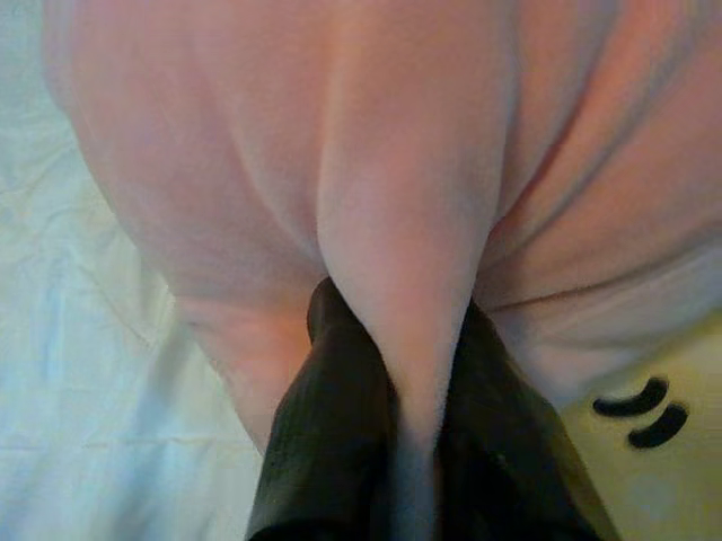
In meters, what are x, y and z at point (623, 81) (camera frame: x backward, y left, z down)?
(-0.069, -0.040, -0.028)

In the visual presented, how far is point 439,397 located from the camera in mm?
62

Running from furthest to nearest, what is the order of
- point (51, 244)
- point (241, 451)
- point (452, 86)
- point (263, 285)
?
point (51, 244) > point (241, 451) > point (263, 285) > point (452, 86)

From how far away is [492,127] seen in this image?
0.213ft

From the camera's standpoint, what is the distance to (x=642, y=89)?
70 mm

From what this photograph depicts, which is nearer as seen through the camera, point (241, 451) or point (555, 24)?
point (555, 24)

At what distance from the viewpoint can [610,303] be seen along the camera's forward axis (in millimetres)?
98

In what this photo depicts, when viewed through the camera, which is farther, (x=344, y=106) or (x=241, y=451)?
(x=241, y=451)

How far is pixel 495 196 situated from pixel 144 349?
199mm

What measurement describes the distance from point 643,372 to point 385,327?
7.4 cm

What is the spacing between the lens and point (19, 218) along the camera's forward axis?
30.6cm

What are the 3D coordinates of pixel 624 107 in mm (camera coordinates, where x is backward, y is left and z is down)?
(-70, -41, -25)

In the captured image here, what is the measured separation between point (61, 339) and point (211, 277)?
0.182m

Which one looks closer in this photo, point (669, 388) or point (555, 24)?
point (555, 24)

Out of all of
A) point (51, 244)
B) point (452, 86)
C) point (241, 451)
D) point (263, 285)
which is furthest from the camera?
point (51, 244)

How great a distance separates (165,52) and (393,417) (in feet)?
0.224

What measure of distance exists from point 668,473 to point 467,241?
3.35 inches

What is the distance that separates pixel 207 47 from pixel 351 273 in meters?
0.042

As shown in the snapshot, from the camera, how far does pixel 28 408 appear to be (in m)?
0.223

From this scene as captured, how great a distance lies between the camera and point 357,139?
0.064 meters

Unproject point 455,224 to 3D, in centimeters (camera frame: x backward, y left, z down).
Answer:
(-6.5, -1.3, -0.6)

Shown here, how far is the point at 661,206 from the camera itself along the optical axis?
0.263 ft

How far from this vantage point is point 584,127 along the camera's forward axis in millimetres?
71
